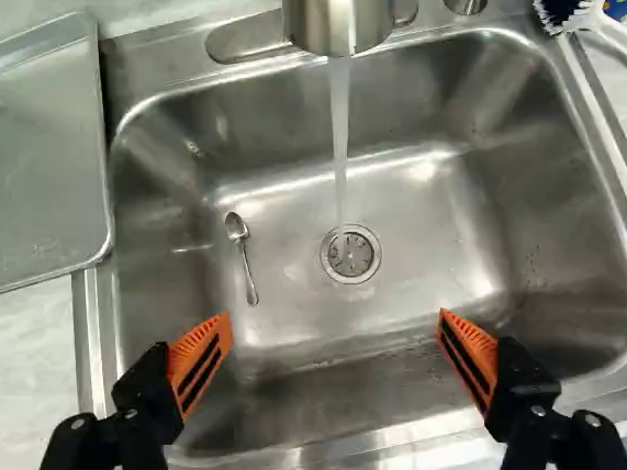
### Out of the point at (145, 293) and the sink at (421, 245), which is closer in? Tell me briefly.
The nearer one is the point at (145, 293).

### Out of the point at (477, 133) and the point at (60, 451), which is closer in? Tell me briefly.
The nearer one is the point at (60, 451).

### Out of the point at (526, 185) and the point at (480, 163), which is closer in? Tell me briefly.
The nearer one is the point at (526, 185).

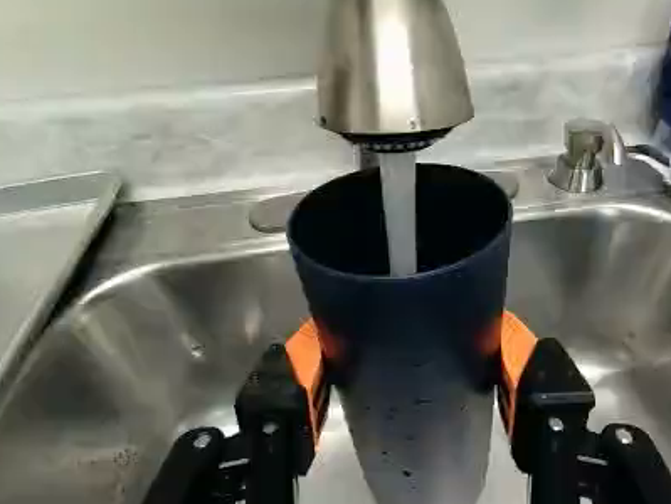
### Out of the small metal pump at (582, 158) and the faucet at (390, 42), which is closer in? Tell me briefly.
The nearer one is the faucet.

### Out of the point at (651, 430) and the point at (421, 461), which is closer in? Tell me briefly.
The nearer one is the point at (421, 461).

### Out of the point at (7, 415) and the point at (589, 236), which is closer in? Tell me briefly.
The nearer one is the point at (7, 415).

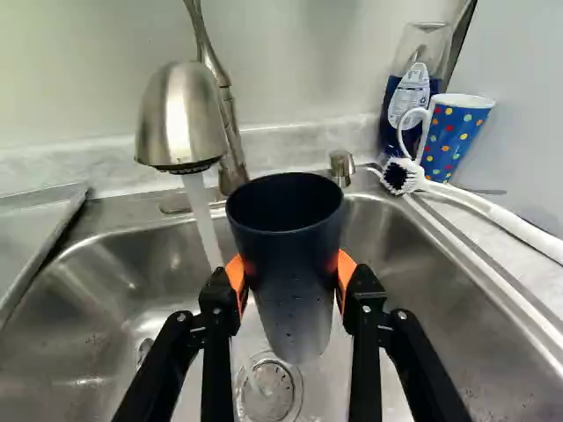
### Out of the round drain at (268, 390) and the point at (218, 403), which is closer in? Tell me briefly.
The nearer one is the point at (218, 403).

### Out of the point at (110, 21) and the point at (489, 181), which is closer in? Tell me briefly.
The nearer one is the point at (110, 21).

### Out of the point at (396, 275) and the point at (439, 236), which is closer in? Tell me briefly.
The nearer one is the point at (439, 236).

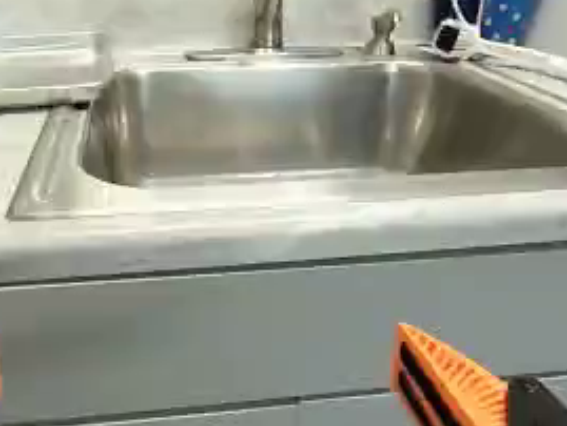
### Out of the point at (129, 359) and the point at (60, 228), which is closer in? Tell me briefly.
The nearer one is the point at (60, 228).

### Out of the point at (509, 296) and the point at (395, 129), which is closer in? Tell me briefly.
The nearer one is the point at (509, 296).

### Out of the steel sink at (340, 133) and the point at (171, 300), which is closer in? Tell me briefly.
The nearer one is the point at (171, 300).

